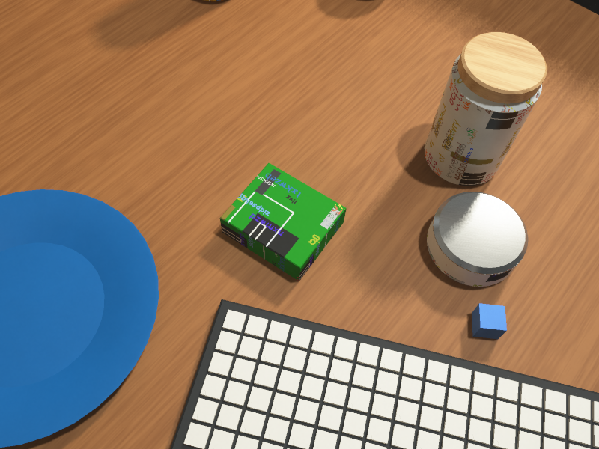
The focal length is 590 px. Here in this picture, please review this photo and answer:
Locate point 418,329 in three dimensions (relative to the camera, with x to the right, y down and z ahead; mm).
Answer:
(104, 91, 514)

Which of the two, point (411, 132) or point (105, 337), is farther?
point (411, 132)

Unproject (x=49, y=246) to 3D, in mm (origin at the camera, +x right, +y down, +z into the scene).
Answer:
(-227, 20, 537)

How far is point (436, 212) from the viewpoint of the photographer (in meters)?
0.537

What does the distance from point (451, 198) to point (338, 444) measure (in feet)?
0.784

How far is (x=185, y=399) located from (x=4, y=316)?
0.563 feet

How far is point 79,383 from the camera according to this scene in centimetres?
46.9

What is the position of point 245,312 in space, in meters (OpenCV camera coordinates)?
(-0.046, 0.075, 0.501)

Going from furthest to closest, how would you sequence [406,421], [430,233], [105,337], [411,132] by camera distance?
[411,132], [430,233], [105,337], [406,421]

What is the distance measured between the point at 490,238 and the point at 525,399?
5.43 inches

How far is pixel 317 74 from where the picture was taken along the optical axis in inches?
26.03

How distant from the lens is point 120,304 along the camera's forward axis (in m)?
0.506

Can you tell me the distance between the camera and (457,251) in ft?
1.687

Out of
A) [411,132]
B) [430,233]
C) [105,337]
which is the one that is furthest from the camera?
[411,132]

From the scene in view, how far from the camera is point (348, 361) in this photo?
48.3cm

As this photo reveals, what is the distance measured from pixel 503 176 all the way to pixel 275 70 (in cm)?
27.1

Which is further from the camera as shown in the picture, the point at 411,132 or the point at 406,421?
the point at 411,132

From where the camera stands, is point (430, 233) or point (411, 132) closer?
point (430, 233)

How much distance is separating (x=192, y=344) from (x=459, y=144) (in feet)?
0.972

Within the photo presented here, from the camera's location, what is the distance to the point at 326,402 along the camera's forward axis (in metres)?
0.465

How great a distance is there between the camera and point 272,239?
0.522 meters

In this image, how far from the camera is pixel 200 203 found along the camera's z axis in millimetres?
570

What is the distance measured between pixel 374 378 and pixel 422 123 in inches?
11.29
